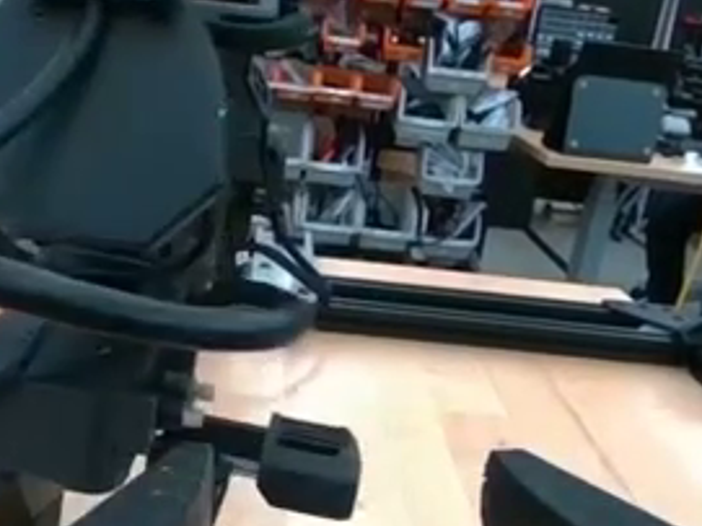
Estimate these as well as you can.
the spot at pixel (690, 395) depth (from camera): 60 centimeters.
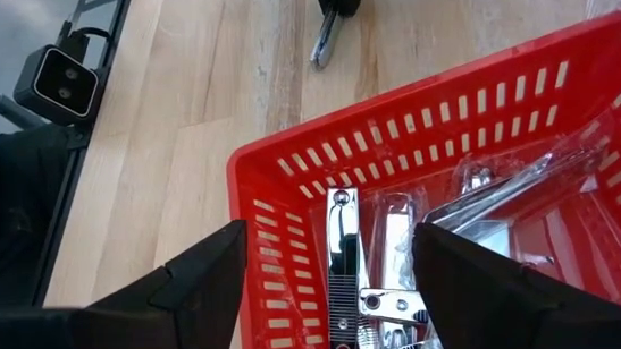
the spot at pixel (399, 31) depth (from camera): 22 centimeters.
